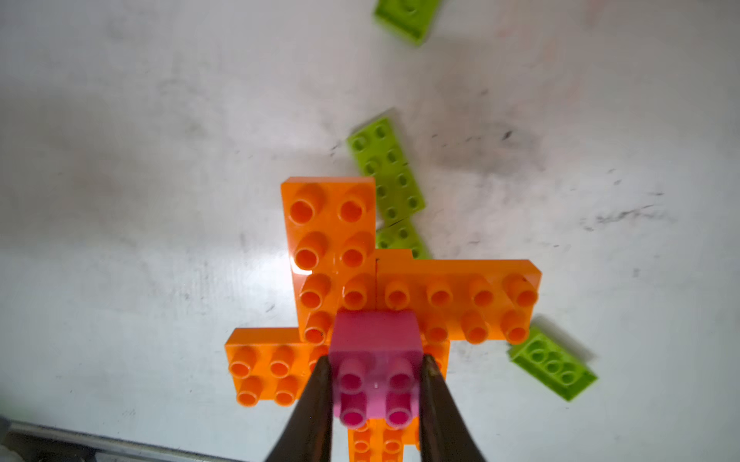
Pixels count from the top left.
Q: Were the photo printed and hung upside down on a wall, which of the square green brick at <407, 16> or the pink brick at <376, 353> would be seen nearer the ceiling?
1. the pink brick 2. the square green brick
A: 1
Q: Rebuilding this photo as paper cutout layers, should the square green brick at <407, 16> be placed in front of the pink brick at <376, 353>?
1. no 2. yes
A: 1
Q: For which would a laser rangefinder at the camera measure a shorter light flight time: the pink brick at <376, 353> or the square green brick at <407, 16>?
1. the square green brick 2. the pink brick
A: 2
